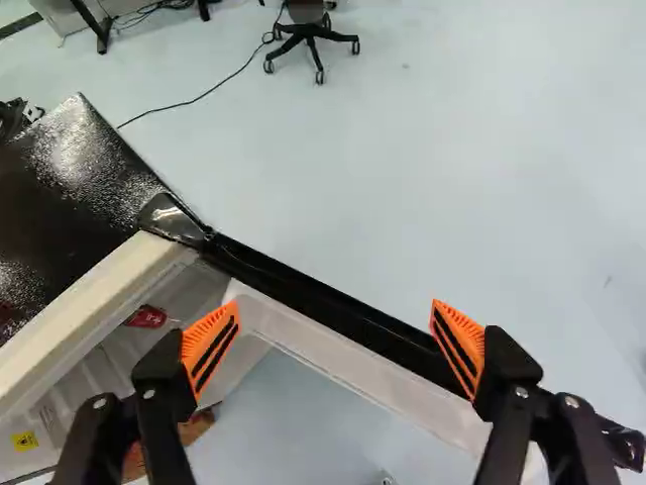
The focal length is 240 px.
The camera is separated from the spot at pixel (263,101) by 1.550 m.
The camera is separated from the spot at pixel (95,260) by 0.278 m.
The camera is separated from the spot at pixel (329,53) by 1.696 m.
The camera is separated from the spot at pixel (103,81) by 1.718 m.
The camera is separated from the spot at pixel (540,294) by 1.023 m.
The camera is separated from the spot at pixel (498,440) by 0.086 m.
